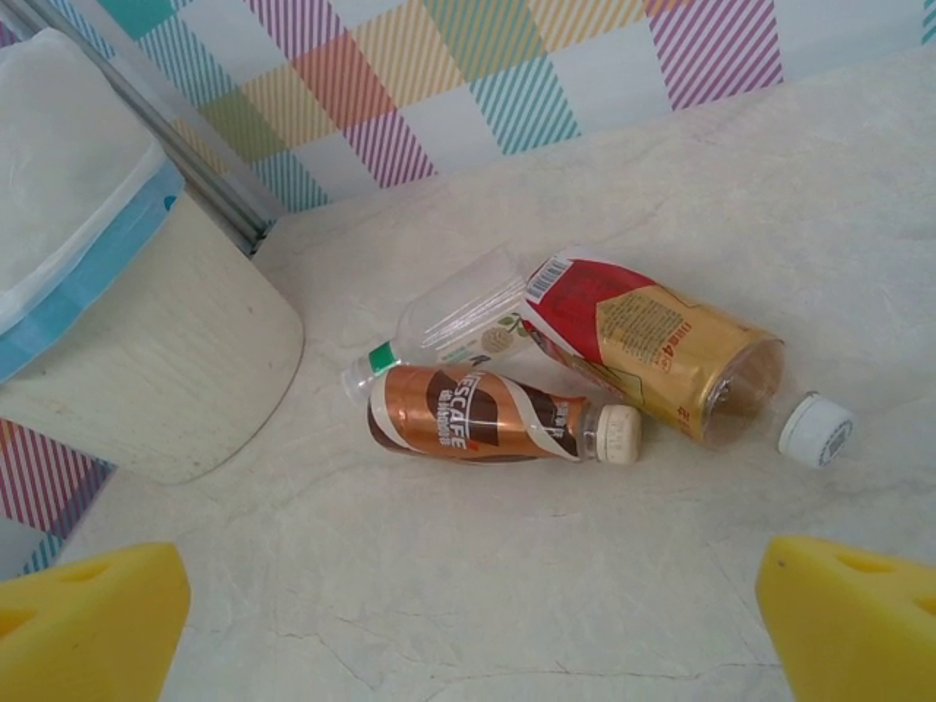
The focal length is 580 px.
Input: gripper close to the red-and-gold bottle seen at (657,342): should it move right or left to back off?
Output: Left
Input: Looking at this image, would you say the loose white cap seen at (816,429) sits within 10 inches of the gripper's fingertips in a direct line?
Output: Yes
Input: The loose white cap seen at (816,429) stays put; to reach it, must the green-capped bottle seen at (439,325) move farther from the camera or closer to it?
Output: Closer
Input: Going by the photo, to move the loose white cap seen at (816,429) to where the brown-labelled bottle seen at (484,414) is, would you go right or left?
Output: Left
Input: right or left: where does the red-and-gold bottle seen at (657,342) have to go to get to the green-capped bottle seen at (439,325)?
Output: Left
